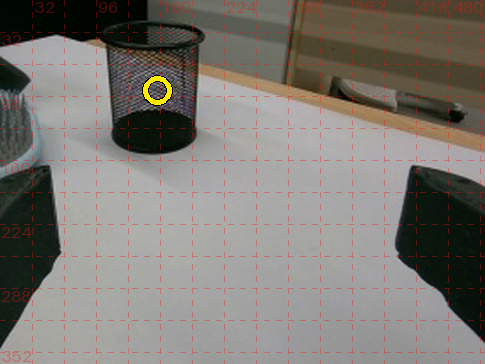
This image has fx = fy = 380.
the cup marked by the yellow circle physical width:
7.4 cm
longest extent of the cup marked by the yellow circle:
12.2 cm
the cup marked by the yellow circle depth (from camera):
30.5 cm
